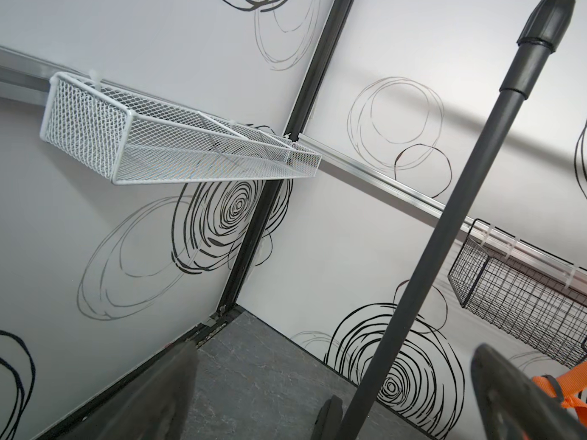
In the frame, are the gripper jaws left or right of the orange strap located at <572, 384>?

left

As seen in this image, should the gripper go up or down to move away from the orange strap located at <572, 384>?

up

